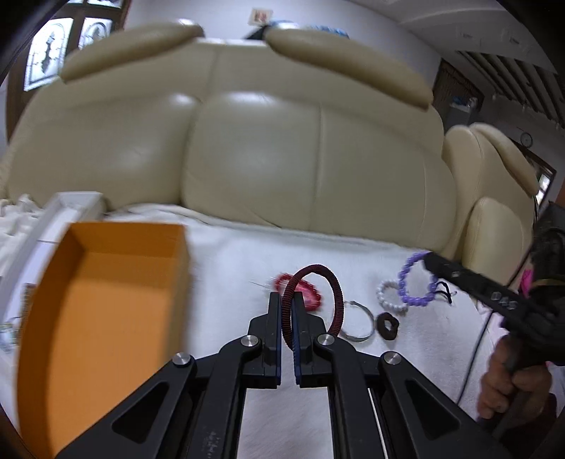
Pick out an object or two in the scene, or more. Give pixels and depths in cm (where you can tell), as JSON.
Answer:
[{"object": "dark red ribbed ring bracelet", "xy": [335, 293]}, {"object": "white box lid", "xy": [52, 225]}, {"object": "white bead bracelet", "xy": [388, 297]}, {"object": "white towel", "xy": [229, 268], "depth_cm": 28.9}, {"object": "small dark ring", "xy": [386, 321]}, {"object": "red bead bracelet", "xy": [310, 297]}]

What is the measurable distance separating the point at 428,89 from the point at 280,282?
2.215 ft

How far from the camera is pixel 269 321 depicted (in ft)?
0.305

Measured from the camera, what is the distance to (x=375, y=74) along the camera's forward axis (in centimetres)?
39.2

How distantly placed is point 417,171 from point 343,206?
0.723ft

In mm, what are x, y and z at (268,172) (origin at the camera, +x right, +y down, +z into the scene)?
(-23, -117, 353)

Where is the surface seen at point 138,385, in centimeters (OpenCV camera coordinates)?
(-14.3, 14.3, 14.4)

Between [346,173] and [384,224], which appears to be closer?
[346,173]

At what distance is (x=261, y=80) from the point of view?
39.8 cm

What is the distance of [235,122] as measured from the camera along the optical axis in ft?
1.151

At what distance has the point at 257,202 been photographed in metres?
0.363

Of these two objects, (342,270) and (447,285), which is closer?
(342,270)

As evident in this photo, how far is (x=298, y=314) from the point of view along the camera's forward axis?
100 millimetres

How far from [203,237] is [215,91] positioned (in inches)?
14.01

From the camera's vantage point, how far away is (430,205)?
420 mm

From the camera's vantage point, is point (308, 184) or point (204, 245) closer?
point (204, 245)

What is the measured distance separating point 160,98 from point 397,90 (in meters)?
0.600

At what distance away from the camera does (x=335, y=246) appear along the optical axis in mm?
378
